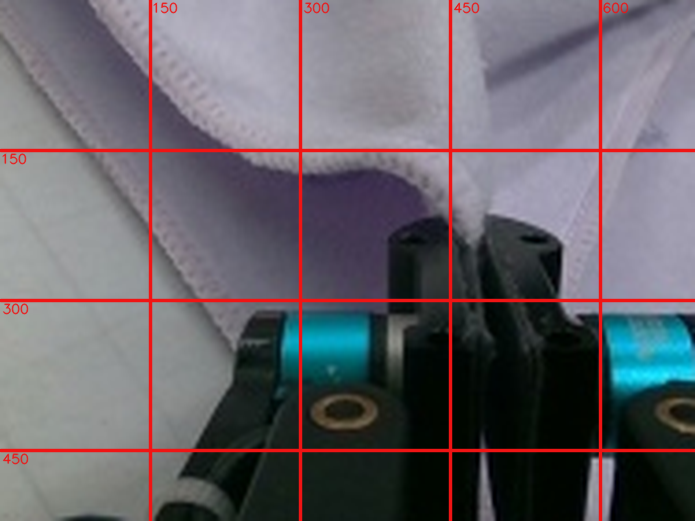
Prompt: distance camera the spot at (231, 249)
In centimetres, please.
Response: 13.9 centimetres.

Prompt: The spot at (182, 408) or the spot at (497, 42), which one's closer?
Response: The spot at (182, 408).

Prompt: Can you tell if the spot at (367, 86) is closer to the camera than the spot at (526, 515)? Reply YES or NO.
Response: NO.

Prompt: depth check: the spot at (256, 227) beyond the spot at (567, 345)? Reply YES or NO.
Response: YES.

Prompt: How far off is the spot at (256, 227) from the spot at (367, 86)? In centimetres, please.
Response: 3.7 centimetres.

